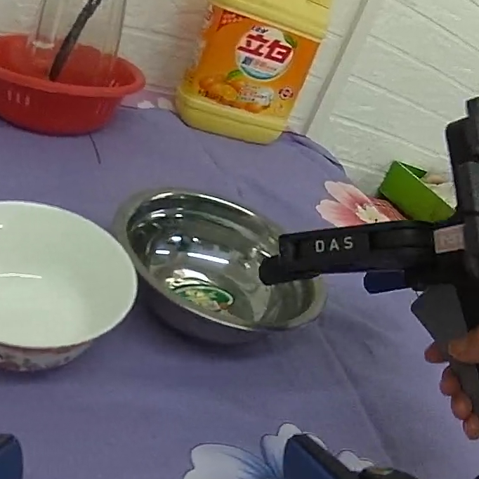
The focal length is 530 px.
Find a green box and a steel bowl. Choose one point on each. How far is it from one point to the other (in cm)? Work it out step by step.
Green box: pixel (402, 186), depth ~ 87.3 cm
Steel bowl: pixel (195, 246), depth ~ 36.6 cm
Offset across the image ~ 44.5 cm
Depth offset = 87.3 - 36.6 = 50.7 cm
Distance = sqrt(offset across the image**2 + depth offset**2) = sqrt(44.5**2 + 50.7**2) = 67.5 cm
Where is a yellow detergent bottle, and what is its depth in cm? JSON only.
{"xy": [261, 34], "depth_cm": 53.3}
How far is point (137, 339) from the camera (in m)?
0.316
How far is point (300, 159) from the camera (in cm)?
64.8
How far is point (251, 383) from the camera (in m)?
0.319
